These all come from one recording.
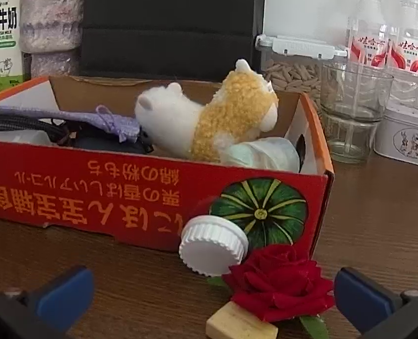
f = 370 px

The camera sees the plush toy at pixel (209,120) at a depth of 0.33 meters.
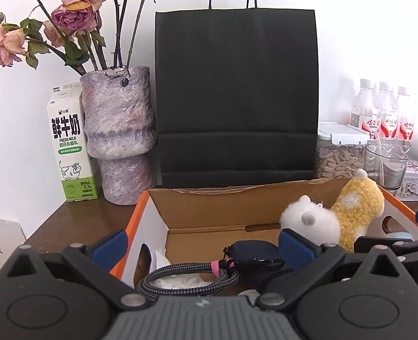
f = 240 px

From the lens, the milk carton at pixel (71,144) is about 0.39 meters away.
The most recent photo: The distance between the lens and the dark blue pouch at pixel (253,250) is 0.23 meters.
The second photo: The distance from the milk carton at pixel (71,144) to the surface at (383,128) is 0.63 meters.
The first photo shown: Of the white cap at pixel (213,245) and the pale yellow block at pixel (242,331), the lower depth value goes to the pale yellow block.
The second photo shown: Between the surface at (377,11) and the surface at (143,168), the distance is 0.63 meters.
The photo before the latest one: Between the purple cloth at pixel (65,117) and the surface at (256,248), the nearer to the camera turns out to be the surface at (256,248).
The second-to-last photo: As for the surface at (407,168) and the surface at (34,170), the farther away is the surface at (407,168).
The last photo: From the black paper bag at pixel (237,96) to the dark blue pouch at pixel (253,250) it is 0.22 meters.
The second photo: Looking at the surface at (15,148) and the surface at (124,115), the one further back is the surface at (15,148).
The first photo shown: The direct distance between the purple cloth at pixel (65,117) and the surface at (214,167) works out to 0.15 meters.
